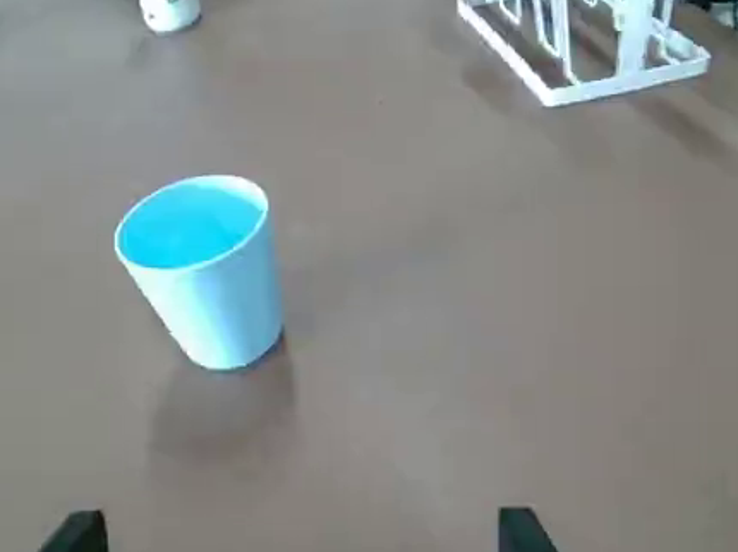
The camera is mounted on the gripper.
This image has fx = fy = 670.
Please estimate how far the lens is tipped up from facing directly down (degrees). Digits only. 48
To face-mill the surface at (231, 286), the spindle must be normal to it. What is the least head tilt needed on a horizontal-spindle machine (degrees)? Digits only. 8
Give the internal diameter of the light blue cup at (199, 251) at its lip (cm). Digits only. 7
